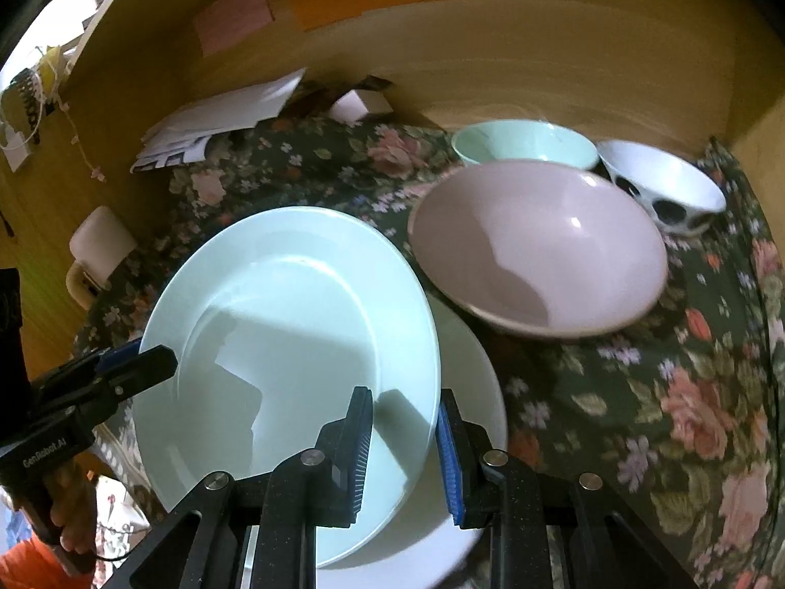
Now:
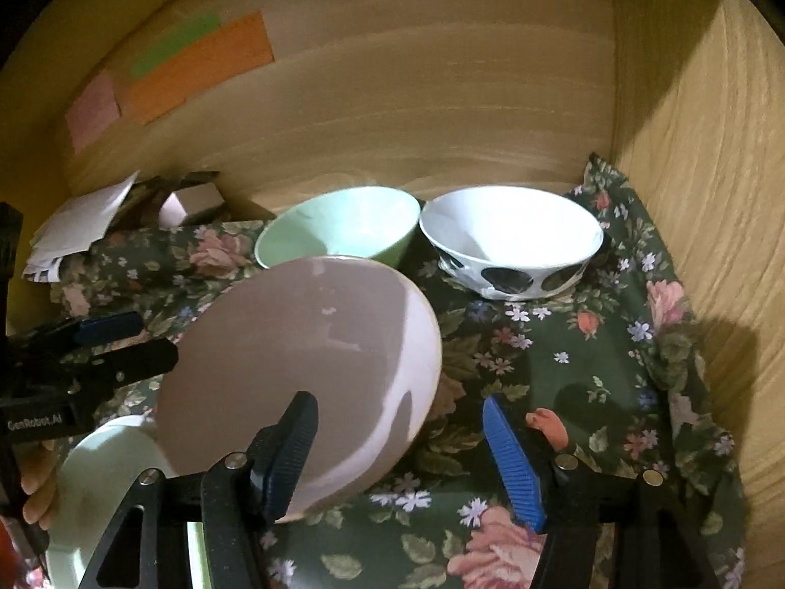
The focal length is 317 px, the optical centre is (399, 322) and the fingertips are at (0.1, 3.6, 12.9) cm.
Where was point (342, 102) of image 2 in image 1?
[528, 47]
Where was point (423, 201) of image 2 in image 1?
[593, 142]
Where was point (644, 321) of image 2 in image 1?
[746, 273]
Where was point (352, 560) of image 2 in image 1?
[598, 398]
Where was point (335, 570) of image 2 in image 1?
[586, 407]
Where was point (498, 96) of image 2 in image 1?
[651, 74]
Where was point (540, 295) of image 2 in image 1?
[683, 232]
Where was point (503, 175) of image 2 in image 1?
[648, 137]
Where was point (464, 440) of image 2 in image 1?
[651, 319]
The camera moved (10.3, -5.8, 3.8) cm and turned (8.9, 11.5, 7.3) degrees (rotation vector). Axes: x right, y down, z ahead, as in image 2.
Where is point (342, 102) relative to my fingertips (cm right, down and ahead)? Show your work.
In image 1: (528, 47)
Lens distortion: too large to triangulate
Depth by eye ~ 23.9 cm
Right of the camera ~ -5.2 cm
Down from the camera ~ -20.4 cm
From the fingertips = (right, down, depth) - fingertips = (-5.2, -20.4, 23.9) - (0.1, 3.6, 12.9) = (-5.3, -24.0, 11.0) cm
Between the fingers? no
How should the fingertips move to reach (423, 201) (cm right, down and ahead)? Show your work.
In image 1: (593, 142)
Lens distortion: too large to triangulate
Depth by eye ~ 31.2 cm
Right of the camera ~ 2.5 cm
Down from the camera ~ -12.6 cm
From the fingertips = (right, down, depth) - fingertips = (2.5, -12.6, 31.2) - (0.1, 3.6, 12.9) = (2.4, -16.2, 18.3) cm
Between the fingers? no
